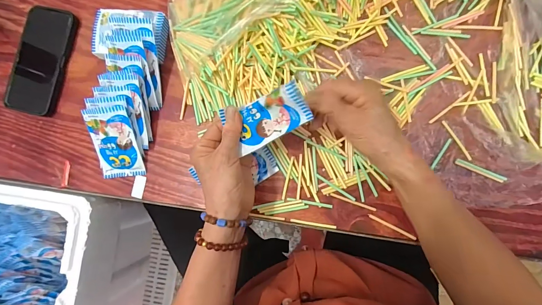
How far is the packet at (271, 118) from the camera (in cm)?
31.7
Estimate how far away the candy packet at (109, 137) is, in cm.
41.7
